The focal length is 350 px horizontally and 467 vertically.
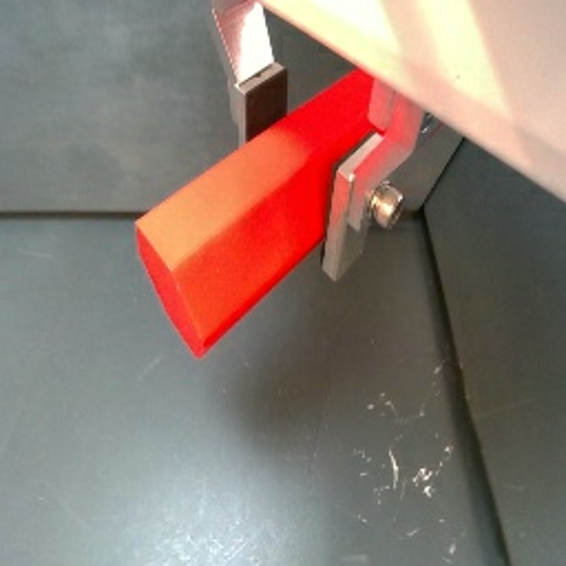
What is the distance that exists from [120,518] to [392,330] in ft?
0.542

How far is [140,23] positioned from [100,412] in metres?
0.194

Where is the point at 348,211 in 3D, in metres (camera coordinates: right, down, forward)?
(0.024, -0.019, 0.116)

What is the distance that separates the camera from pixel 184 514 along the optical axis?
6.56 inches

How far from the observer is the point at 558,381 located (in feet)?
0.494

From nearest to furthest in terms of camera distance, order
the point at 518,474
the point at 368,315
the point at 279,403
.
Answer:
the point at 518,474
the point at 279,403
the point at 368,315

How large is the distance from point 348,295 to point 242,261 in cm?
12.7

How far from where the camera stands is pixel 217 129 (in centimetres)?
24.3

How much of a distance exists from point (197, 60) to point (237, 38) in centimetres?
12.8

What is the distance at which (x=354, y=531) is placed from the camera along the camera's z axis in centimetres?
16.0

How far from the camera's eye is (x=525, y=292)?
173 mm

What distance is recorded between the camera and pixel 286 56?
231mm

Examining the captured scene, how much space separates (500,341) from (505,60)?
5.78 inches

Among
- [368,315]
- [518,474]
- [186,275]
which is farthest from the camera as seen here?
[368,315]

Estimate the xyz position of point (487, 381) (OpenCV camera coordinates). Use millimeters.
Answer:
(106, 36, 172)

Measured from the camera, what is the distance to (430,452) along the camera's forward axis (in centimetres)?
17.5

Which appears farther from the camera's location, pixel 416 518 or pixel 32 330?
pixel 32 330

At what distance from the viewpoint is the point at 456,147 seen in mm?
234

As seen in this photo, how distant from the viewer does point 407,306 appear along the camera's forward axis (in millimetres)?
217

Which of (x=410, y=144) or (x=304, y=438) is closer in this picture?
(x=410, y=144)

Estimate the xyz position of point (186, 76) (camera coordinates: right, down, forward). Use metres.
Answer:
(-0.062, -0.109, 0.239)

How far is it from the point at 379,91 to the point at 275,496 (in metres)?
0.141

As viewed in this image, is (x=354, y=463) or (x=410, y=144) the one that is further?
(x=354, y=463)
